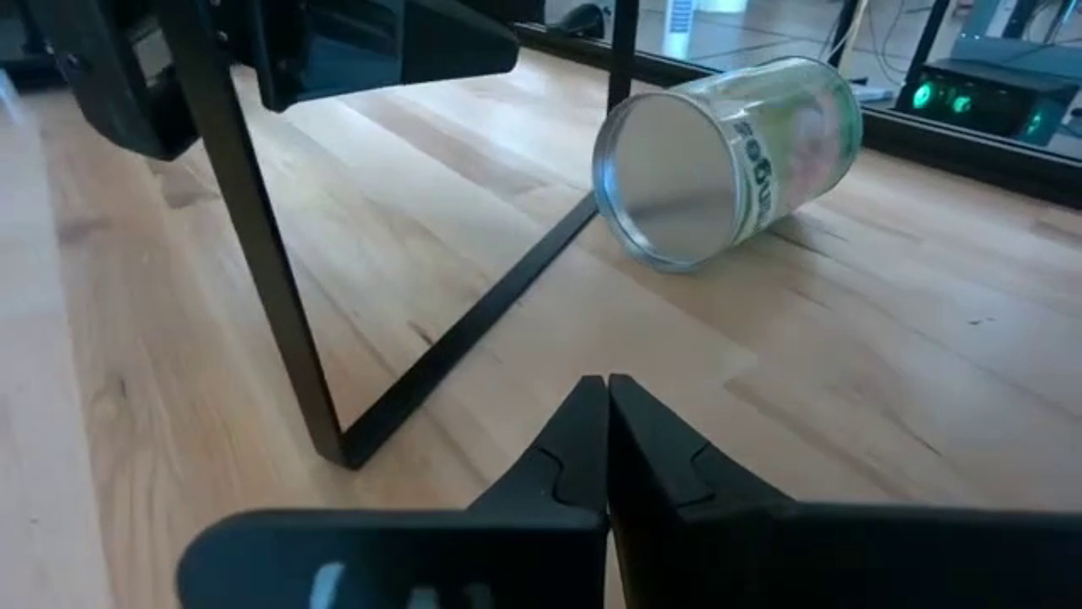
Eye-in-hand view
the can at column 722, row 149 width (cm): 6.1
